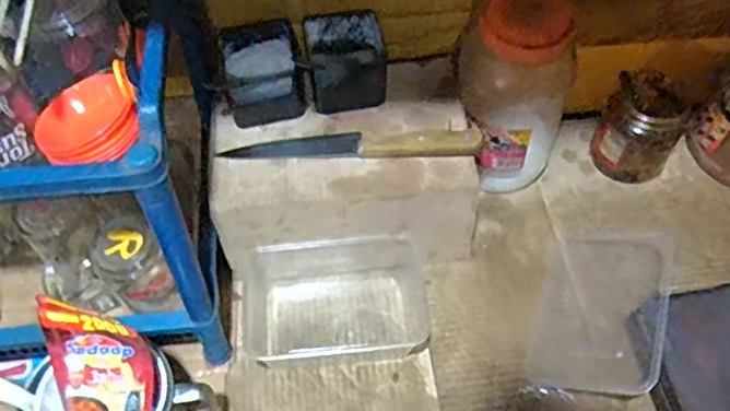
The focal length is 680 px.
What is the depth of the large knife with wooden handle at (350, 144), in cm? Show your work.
Edge pixels: (219, 153), (484, 146)
True size ~ 25.6 cm
Size in pixels = sqrt((484 - 219)**2 + (153 - 146)**2) = 265 px
Depth = focal length * true size / size in pixels = 680 * 25.6 / 265 = 65.7 cm
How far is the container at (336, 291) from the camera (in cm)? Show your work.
Edge pixels: (242, 304), (426, 297)
True size ~ 18.6 cm
Size in pixels = sqrt((426 - 242)**2 + (304 - 297)**2) = 184 px
Depth = focal length * true size / size in pixels = 680 * 18.6 / 184 = 68.7 cm
